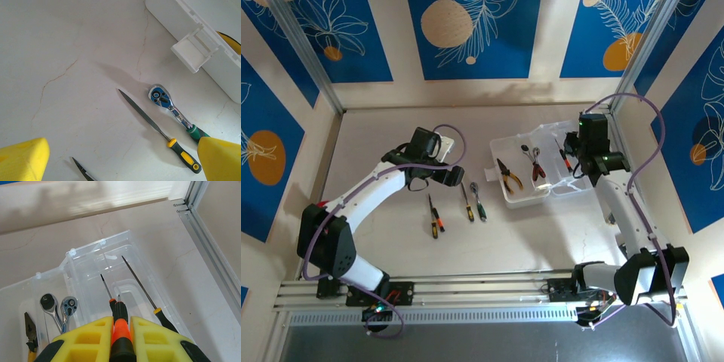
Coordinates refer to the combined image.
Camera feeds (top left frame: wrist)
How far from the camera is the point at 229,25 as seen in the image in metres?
0.271

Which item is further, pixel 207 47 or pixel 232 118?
pixel 232 118

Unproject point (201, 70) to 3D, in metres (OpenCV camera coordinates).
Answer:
(0.141, -0.036, 0.257)

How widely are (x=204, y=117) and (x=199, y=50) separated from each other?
11.1 cm

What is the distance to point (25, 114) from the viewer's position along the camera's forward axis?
226mm

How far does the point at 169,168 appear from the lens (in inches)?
8.98

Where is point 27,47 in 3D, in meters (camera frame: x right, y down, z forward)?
(-0.155, -0.071, 0.243)

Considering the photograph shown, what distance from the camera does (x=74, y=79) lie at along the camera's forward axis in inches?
9.44

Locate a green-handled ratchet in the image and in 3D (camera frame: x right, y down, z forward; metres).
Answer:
[171,109], at (0.079, 0.030, 0.230)

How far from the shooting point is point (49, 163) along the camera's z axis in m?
0.219

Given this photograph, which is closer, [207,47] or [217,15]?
[207,47]

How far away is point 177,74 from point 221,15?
14.5 centimetres

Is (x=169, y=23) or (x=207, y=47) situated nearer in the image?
(x=207, y=47)

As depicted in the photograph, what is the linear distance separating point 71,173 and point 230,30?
0.365m

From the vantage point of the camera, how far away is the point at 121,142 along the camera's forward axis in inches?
9.03

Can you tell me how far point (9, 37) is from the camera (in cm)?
24.3

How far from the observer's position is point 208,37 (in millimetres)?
193

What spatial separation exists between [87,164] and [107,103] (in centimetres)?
9.6
